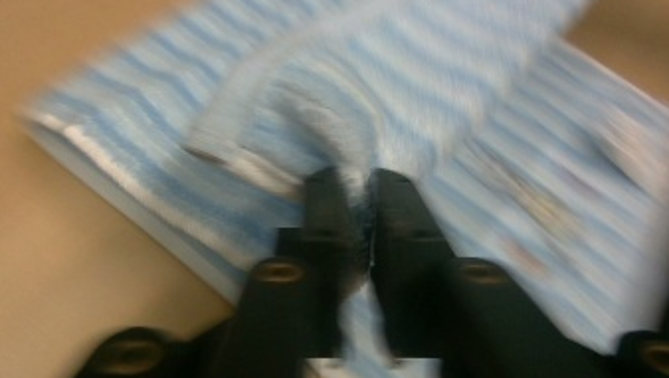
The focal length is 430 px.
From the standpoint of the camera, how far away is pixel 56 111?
18.0 cm

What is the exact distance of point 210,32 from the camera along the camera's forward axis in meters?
0.225

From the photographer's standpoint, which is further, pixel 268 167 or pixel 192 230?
pixel 192 230

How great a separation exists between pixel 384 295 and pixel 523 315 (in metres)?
0.026

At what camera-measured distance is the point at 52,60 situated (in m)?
0.198

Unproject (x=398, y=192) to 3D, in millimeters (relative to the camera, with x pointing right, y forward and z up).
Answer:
(15, 100, -1)

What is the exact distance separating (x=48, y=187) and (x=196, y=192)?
0.061m

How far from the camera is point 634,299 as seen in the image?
0.205 m

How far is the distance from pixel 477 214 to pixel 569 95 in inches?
4.45

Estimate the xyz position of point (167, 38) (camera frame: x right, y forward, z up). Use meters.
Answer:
(-0.087, 0.217, 0.078)

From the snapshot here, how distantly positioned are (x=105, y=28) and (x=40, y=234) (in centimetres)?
11.4

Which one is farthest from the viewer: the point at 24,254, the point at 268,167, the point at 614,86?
the point at 614,86

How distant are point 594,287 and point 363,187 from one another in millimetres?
153

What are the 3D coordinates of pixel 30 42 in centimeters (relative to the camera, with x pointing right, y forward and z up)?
(-14.8, 20.0, 7.2)

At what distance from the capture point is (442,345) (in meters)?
0.073

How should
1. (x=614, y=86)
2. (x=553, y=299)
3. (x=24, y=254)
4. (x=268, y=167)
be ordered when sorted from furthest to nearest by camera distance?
(x=614, y=86) > (x=553, y=299) > (x=24, y=254) > (x=268, y=167)

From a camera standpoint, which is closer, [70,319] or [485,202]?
[70,319]

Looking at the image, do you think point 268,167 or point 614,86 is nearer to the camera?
point 268,167

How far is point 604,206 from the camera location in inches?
8.98

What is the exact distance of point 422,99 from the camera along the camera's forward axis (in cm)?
19.6

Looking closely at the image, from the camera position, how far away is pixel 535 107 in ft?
0.827

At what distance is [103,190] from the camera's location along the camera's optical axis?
17.3 centimetres

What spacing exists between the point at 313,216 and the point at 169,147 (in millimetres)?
118
